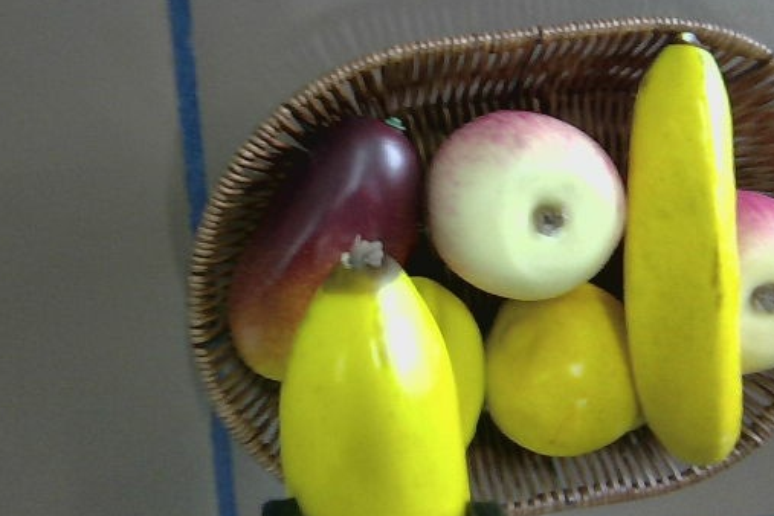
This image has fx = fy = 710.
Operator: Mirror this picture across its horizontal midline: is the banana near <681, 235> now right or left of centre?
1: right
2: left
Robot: 1
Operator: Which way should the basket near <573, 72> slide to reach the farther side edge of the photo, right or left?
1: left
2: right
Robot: 1
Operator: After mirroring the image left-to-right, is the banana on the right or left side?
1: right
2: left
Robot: 2
